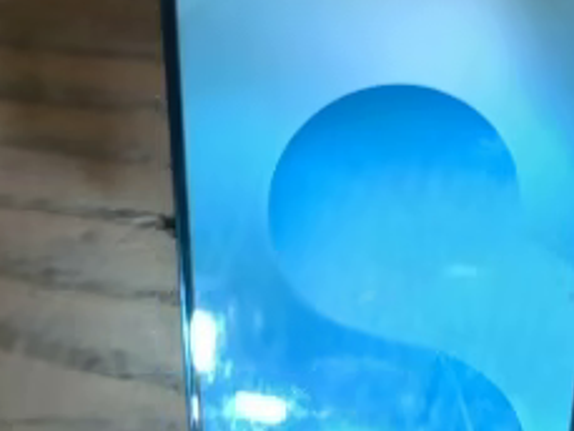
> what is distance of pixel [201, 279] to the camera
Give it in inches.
Depth: 6 inches.
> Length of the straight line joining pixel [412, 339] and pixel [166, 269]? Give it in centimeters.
About 5 centimeters.
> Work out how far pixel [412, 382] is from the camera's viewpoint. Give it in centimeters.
Estimated at 15 centimeters.
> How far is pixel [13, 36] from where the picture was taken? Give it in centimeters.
14 centimeters, roughly.
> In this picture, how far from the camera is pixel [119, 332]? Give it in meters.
It's about 0.16 meters away.
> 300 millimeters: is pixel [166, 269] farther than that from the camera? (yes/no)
No
